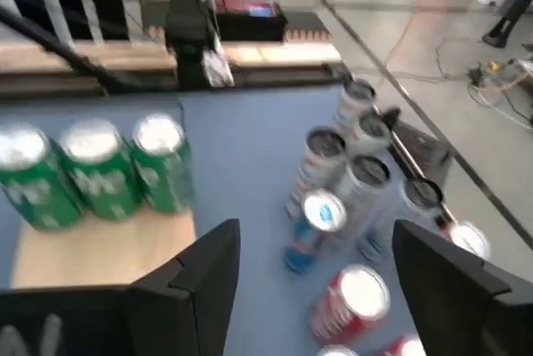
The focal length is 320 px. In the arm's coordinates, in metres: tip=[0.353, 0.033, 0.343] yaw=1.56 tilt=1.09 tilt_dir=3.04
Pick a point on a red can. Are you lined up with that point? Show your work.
Red can: pixel (352, 296)
Going straight down, the gripper lands: below the image
Gap right in the image ~ 0.090 m
Gap up in the image ~ 0.072 m
Image right, in the arm's axes = (cos(yaw), sin(yaw)) = (cos(1.56), sin(1.56)) = (0.011, 1.000)
Image up, in the arm's axes = (-sin(yaw), cos(yaw)) = (-1.000, 0.011)
Move = gap right * image right + gap up * image up = 0.090 * (0.011, 1.000) + 0.072 * (-1.000, 0.011) = (-0.071, 0.091) m
Target = tip + move = (0.353, 0.033) + (-0.071, 0.091) = (0.282, 0.124) m
Length of the move = sqrt((-0.071)**2 + 0.091**2) = 0.115 m
Lined up (within 0.02 m)? 0.115 >= 0.02, so no
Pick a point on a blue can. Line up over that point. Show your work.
Blue can: pixel (316, 227)
Going straight down, the gripper lands: below the image
Gap right in the image ~ 0.052 m
Gap up in the image ~ 0.146 m
Image right, in the arm's axes = (cos(yaw), sin(yaw)) = (cos(1.56), sin(1.56)) = (0.011, 1.000)
Image up, in the arm's axes = (-sin(yaw), cos(yaw)) = (-1.000, 0.011)
Move = gap right * image right + gap up * image up = 0.052 * (0.011, 1.000) + 0.146 * (-1.000, 0.011) = (-0.145, 0.054) m
Target = tip + move = (0.353, 0.033) + (-0.145, 0.054) = (0.208, 0.087) m
Length of the move = sqrt((-0.145)**2 + 0.054**2) = 0.155 m
Lined up before the move (within 0.02 m)? 0.155 >= 0.02, so no
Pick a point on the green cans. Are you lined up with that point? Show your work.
Green cans: pixel (92, 173)
Going straight down, the gripper lands: below the image
Gap right in the image ~ -0.190 m
Gap up in the image ~ 0.162 m
Image right, in the arm's axes = (cos(yaw), sin(yaw)) = (cos(1.56), sin(1.56)) = (0.011, 1.000)
Image up, in the arm's axes = (-sin(yaw), cos(yaw)) = (-1.000, 0.011)
Move = gap right * image right + gap up * image up = -0.190 * (0.011, 1.000) + 0.162 * (-1.000, 0.011) = (-0.164, -0.188) m
Target = tip + move = (0.353, 0.033) + (-0.164, -0.188) = (0.189, -0.155) m
Length of the move = sqrt((-0.164)**2 + (-0.188)**2) = 0.249 m
Lined up (within 0.02 m)? 0.249 >= 0.02, so no
